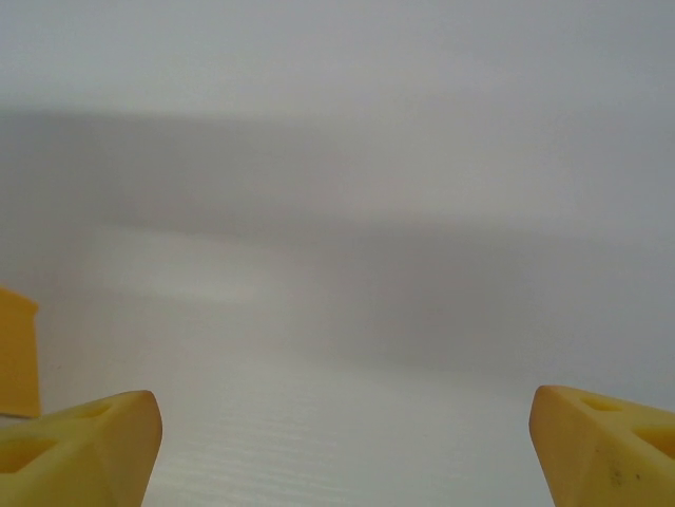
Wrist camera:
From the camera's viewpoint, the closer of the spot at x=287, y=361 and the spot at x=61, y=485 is the spot at x=61, y=485.
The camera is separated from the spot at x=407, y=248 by 10 inches.
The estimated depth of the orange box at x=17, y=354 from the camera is 9 inches.
